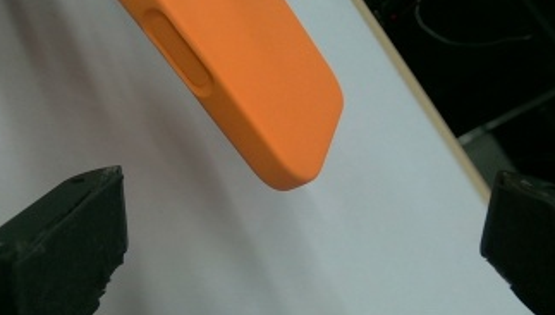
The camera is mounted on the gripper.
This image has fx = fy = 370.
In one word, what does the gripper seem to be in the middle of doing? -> Grasping
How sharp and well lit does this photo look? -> The photo is a little soft and dim, with faint shadows on the pale surface.
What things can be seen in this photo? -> Orange case-like object, white surface, two dark gripper fingers, thin dark cable
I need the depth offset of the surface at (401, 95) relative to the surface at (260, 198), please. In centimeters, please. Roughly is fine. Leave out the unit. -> 18
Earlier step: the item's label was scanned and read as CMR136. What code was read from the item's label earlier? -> The label was read as CMR136.
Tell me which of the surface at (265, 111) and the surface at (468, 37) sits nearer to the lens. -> surface at (265, 111)
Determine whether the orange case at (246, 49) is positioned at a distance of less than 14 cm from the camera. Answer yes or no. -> Yes.
